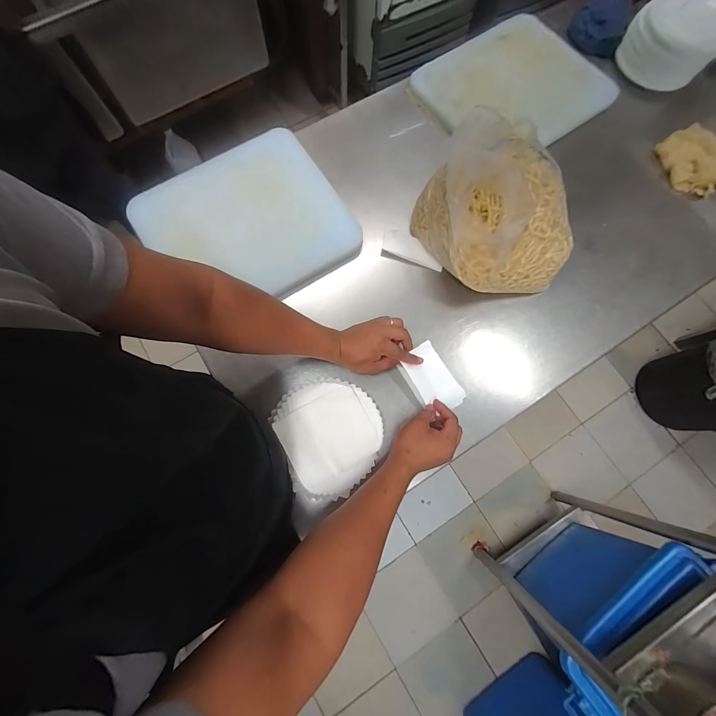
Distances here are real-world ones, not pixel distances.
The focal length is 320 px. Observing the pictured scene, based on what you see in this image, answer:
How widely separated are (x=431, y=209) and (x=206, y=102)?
4.908 feet

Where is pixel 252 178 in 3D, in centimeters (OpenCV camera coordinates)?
(-22.7, -38.5, 69.8)

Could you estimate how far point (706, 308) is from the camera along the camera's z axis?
4.750 feet

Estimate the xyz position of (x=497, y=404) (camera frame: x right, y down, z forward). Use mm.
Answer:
(267, 89, 620)

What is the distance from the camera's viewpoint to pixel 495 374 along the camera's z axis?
63.7 centimetres

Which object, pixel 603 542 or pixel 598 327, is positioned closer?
pixel 598 327

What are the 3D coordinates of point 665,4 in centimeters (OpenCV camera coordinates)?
(68.2, -78.5, 72.1)

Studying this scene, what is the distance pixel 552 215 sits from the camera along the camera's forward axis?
0.603 meters

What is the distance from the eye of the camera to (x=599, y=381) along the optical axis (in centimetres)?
143.2

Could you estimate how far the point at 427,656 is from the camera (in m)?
1.254

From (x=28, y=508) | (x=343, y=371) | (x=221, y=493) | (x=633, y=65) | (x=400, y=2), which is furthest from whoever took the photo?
(x=400, y=2)

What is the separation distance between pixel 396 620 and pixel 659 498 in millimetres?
1187

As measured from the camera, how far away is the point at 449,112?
30.25 inches

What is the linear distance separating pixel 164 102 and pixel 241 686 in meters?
1.622

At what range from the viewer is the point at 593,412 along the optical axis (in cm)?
143.8

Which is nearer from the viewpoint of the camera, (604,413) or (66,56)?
(66,56)

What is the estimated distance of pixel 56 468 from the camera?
0.562 feet

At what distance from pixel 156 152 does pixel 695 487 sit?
2.771m

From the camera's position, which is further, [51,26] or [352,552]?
[51,26]

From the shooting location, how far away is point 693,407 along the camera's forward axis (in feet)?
4.308

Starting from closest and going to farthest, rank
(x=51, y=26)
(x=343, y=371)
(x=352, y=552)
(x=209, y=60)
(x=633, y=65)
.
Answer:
(x=352, y=552), (x=343, y=371), (x=633, y=65), (x=51, y=26), (x=209, y=60)

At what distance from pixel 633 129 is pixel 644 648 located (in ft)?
3.714

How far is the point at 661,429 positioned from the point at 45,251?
6.611 ft
